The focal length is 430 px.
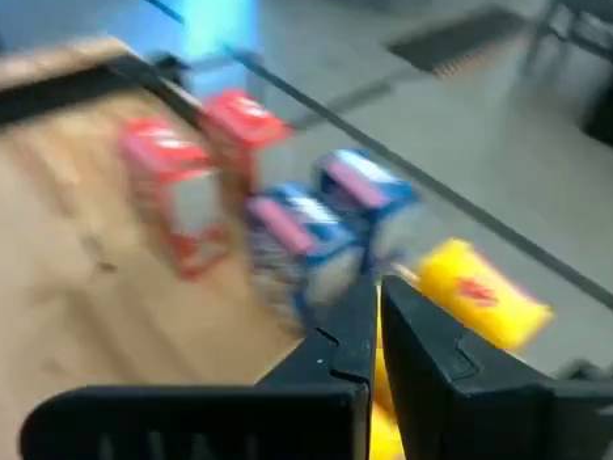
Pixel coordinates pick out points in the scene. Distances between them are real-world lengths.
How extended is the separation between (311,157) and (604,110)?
4.951ft

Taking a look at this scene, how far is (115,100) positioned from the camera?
0.653 m

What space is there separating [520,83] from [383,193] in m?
2.632

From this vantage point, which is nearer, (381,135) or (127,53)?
(127,53)

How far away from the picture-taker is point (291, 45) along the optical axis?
2.604m

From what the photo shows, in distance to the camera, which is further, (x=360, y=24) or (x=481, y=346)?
(x=360, y=24)

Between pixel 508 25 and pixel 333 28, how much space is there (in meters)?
1.344

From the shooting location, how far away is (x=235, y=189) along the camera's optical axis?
40.6cm

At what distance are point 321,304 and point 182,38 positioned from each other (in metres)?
2.624

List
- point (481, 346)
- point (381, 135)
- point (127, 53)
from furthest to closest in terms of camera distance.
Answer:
1. point (381, 135)
2. point (127, 53)
3. point (481, 346)

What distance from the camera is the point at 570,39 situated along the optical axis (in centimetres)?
240.3

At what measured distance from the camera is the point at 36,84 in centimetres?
64.4

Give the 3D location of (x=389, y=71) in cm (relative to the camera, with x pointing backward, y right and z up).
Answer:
(-244.7, 49.0, 92.9)

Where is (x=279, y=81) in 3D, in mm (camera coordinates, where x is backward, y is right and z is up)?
(-2309, -140, 799)

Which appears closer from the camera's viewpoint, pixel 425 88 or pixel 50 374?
pixel 50 374

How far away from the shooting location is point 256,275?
34.8 centimetres

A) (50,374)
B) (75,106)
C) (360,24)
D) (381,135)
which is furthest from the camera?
(360,24)

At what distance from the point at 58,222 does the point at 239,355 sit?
0.924 feet

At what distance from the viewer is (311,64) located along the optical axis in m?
2.452

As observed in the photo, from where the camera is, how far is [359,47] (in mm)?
2632

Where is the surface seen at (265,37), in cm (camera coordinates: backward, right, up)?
(-265.2, -25.0, 119.4)

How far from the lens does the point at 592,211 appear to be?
1740 millimetres

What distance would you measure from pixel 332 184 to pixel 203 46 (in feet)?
8.177
